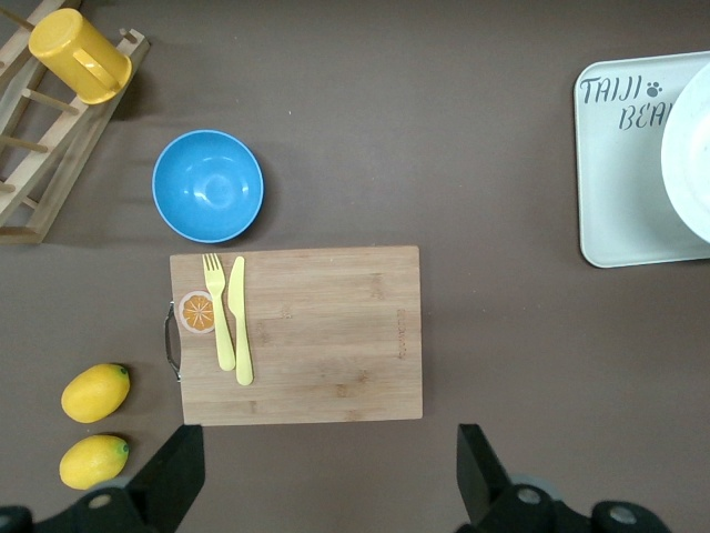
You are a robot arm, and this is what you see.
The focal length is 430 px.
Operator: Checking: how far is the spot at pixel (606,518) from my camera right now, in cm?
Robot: 9.5 cm
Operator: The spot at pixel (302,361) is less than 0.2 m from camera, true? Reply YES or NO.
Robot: NO
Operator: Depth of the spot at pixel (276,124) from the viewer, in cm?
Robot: 56.0 cm
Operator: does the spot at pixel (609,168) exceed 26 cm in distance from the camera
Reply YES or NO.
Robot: YES
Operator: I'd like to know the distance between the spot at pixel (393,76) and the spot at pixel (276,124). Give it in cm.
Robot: 16.4 cm
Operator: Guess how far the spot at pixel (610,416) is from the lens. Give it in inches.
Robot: 23.6 in
